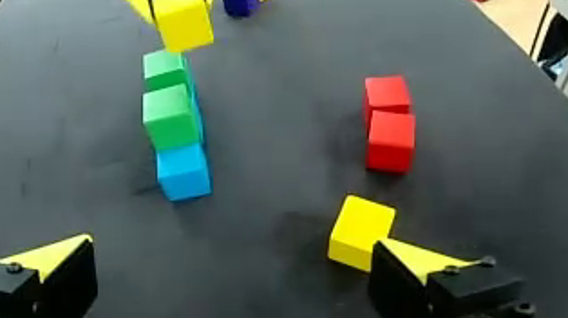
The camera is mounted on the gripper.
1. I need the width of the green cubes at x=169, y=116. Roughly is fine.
The green cubes at x=169, y=116 measure 35 millimeters across.
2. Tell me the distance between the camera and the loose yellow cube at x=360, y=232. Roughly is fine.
The camera sees the loose yellow cube at x=360, y=232 at a depth of 194 millimeters.
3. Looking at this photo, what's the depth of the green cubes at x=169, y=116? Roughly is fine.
From the viewpoint of this photo, the green cubes at x=169, y=116 are 240 millimeters away.
